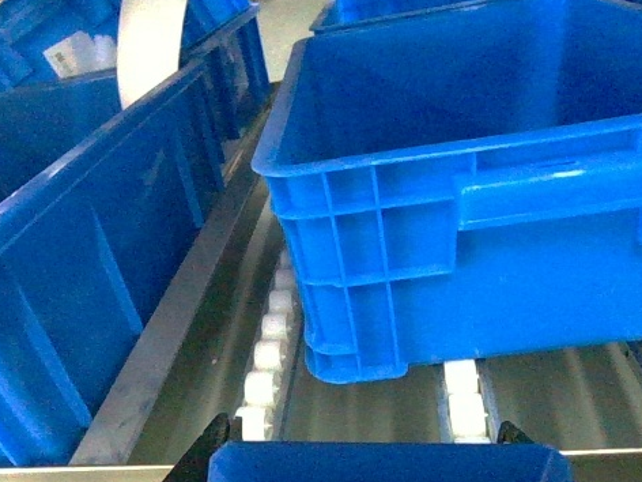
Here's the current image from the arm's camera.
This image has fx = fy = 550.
What's the straight-line gap from fingertip to the large blue container near (517, 177)? No need to be exact. Use a full sentence. Answer: Measured from the fingertips, the large blue container near (517, 177) is 220 mm away.
